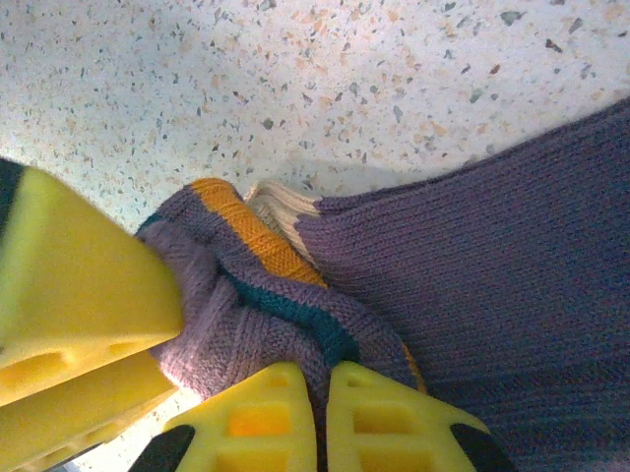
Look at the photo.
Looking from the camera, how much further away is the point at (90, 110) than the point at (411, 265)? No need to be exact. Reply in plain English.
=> Taking the point at (411, 265) as the reference, the point at (90, 110) is farther away by 7 centimeters.
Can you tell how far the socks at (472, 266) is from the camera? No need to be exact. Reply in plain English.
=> The z-distance from the camera to the socks at (472, 266) is 9 centimeters.
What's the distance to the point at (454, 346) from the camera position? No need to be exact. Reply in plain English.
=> The distance from the camera to the point at (454, 346) is 10 centimeters.
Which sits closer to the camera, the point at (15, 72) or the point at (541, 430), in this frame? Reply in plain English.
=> Between the point at (15, 72) and the point at (541, 430), the one that comes first in depth is the point at (541, 430).
